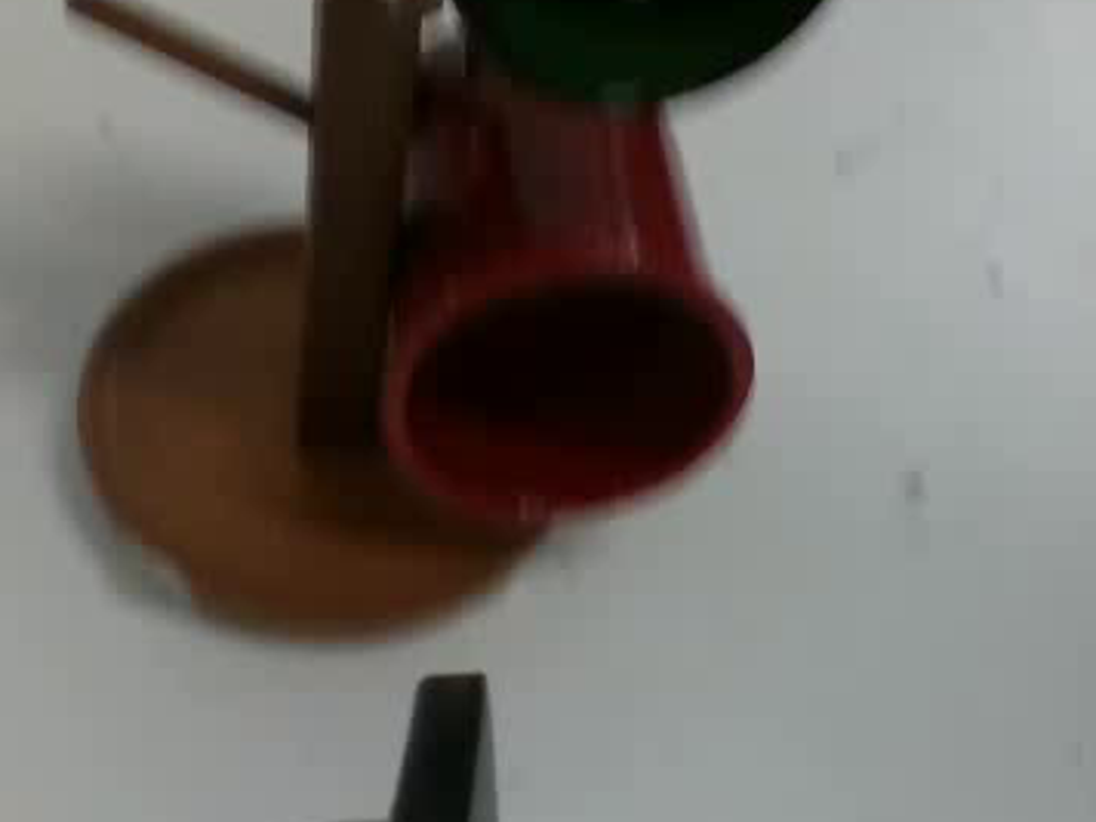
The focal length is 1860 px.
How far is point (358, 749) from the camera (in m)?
0.506
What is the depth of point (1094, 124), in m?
0.709
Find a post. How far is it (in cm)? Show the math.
Position in the image: (364, 100)
Edge pixels: (312, 108), (410, 114)
Size in pixels = √((410 − 312)² + (114 − 108)²) = 98 px
Actual size ≈ 2.3 cm
Distance = focal length × actual size / size in pixels = 1860 × 2.3 / 98 = 43.7 cm
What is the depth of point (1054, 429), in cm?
61.7
